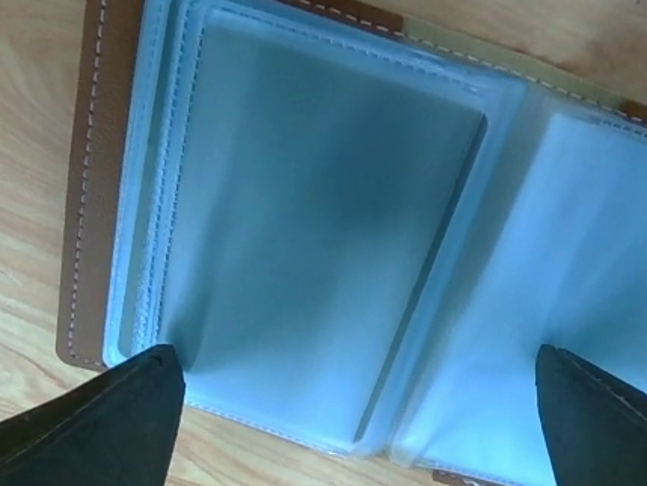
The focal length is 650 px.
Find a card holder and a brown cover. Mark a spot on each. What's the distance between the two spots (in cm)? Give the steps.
Card holder: at (377, 210), depth ≈ 12.9 cm
Brown cover: at (119, 6), depth ≈ 11.9 cm
Offset across the image ≈ 6.1 cm
Depth offset = 12.9 − 11.9 = 1.0 cm
Total distance = √(offset across the image² + depth offset²) = √(6.1² + 1.0²) = 6.2 cm
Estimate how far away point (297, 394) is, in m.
0.152
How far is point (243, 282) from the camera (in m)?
0.139
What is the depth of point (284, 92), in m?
0.119
